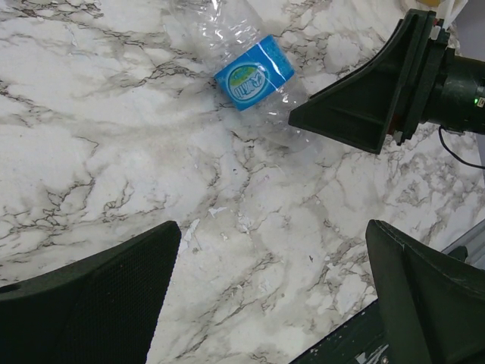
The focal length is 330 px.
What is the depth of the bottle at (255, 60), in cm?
28.4
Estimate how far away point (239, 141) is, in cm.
32.6
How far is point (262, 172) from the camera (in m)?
0.341
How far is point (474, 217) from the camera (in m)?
0.652
